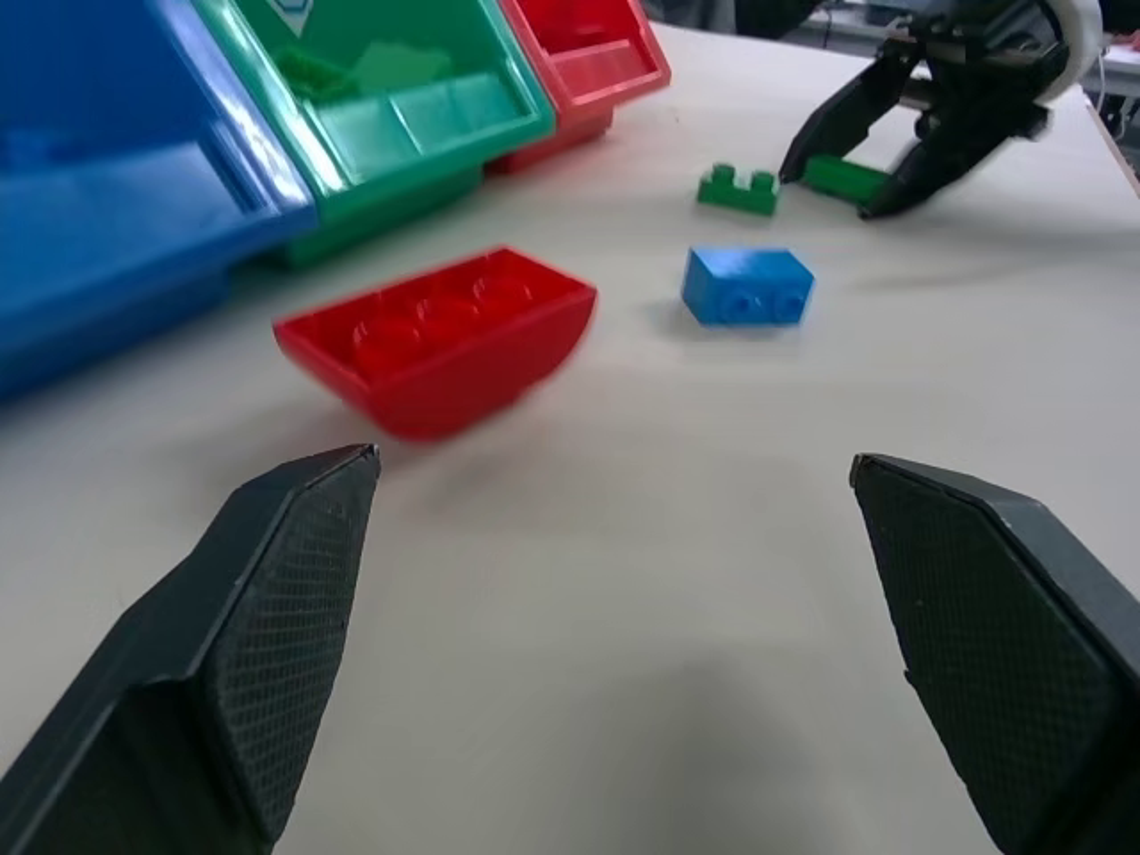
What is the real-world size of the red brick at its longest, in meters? 0.062
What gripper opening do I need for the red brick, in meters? 0.036
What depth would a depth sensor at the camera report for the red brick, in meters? 0.149
